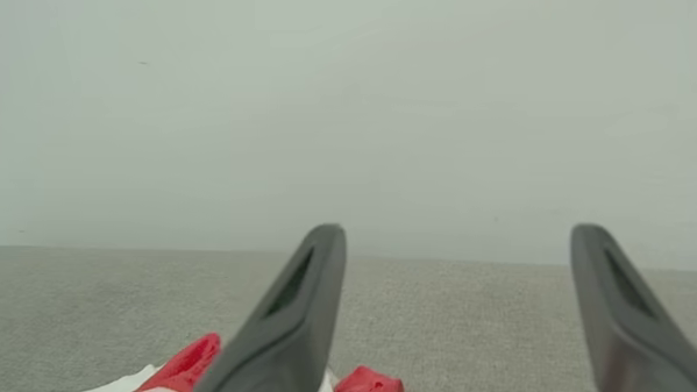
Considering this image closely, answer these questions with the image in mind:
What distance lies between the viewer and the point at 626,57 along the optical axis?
0.538 metres

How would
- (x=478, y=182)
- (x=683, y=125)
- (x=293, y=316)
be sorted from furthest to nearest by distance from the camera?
(x=478, y=182) > (x=683, y=125) > (x=293, y=316)

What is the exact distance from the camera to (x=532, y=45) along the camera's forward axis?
0.566m

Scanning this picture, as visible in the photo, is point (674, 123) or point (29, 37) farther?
point (29, 37)

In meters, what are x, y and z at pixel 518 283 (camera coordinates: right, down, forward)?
(0.134, 0.069, 0.433)

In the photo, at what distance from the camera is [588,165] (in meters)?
0.587

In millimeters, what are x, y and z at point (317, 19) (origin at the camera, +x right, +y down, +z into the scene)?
(-33, -193, 636)

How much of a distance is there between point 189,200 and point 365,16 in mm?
340

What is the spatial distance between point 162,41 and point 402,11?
0.959 feet

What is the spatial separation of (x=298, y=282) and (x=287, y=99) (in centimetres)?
60.2

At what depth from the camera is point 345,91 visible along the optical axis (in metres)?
0.653

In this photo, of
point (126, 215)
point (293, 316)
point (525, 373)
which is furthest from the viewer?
point (126, 215)

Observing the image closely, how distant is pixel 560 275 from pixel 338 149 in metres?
0.326

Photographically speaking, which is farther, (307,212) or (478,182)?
(307,212)

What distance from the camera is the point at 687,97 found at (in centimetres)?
52.9

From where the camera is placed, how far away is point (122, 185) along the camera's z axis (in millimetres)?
807

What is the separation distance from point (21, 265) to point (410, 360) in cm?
43.4

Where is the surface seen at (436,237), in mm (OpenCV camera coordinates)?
(106, 50, 678)

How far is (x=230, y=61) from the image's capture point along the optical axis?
690 millimetres

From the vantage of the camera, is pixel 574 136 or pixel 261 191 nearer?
pixel 574 136

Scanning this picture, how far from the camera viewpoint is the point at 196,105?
0.725 meters

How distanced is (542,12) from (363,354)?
1.287 ft

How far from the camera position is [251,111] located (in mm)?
703
